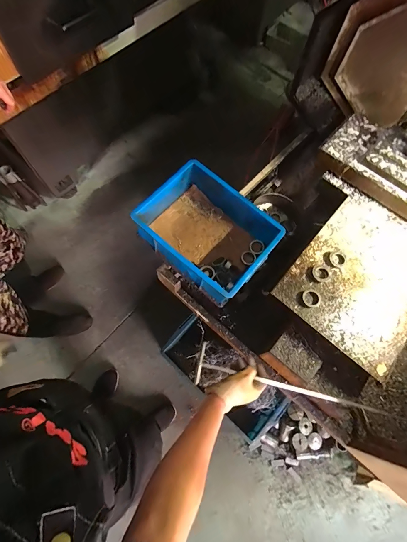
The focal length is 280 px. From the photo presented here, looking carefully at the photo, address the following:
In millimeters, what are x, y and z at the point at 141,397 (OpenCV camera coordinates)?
(-300, 616, 1371)

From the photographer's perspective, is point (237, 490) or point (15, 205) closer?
point (237, 490)

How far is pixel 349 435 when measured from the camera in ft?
2.510

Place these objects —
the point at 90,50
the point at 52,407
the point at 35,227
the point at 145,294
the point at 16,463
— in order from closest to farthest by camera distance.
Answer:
the point at 16,463
the point at 52,407
the point at 90,50
the point at 145,294
the point at 35,227

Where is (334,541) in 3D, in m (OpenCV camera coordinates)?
(0.547, 1.131, 1.175)

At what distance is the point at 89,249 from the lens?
5.579 ft

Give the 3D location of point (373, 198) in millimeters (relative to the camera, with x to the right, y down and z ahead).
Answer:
(484, -206, 799)

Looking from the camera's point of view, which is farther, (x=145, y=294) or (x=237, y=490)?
(x=145, y=294)

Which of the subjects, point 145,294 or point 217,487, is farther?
point 145,294

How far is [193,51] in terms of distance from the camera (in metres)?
2.064

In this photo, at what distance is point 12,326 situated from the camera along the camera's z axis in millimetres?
975

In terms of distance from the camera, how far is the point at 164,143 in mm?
1957

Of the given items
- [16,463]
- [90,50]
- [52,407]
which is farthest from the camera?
[90,50]

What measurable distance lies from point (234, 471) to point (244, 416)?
0.884 ft

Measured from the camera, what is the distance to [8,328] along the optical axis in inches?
37.30

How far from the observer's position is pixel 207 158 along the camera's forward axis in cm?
183.7

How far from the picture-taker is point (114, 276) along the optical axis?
1.642 m

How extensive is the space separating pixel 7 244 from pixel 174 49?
1.820 m

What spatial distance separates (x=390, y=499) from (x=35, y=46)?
2310 millimetres

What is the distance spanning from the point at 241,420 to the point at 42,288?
1.228 meters

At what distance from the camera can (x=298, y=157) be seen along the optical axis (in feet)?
3.481

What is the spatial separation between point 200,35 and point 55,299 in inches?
79.62

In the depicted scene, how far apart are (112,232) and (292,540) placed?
68.63 inches
